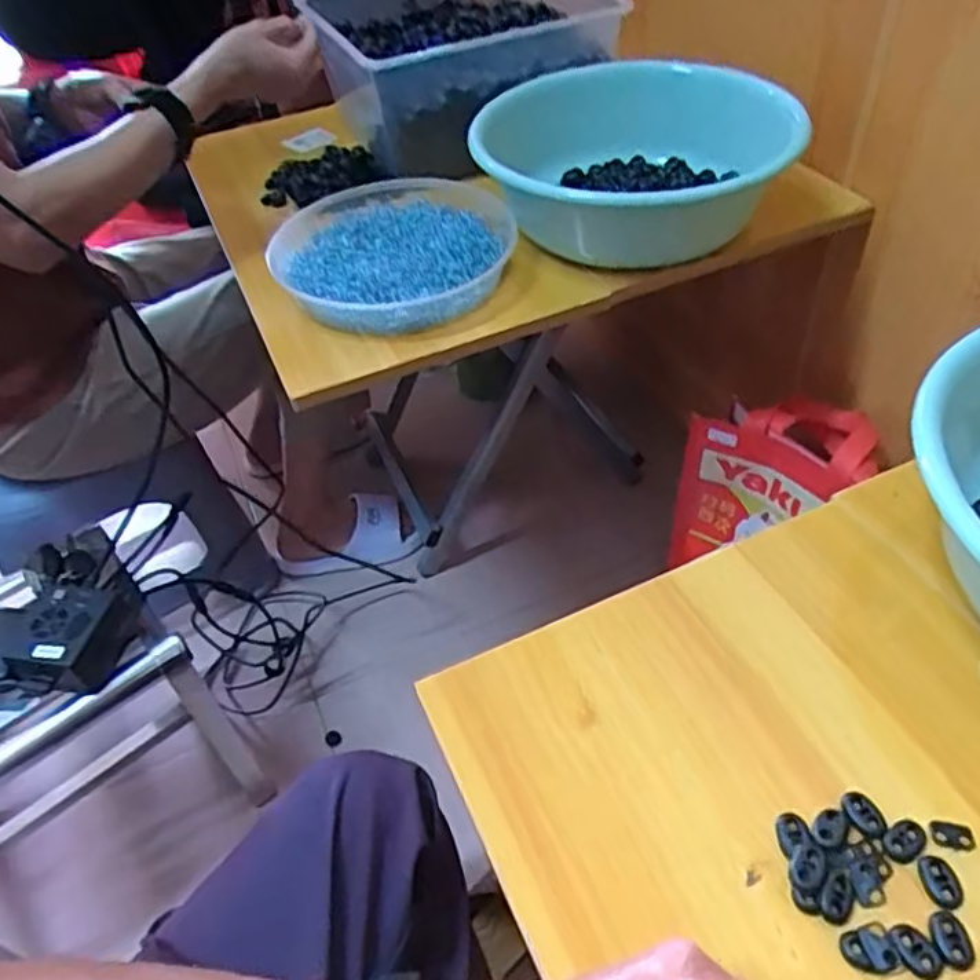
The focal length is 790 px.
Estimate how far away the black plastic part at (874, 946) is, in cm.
34.1
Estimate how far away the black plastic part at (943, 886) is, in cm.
35.8
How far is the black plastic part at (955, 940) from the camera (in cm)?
34.1
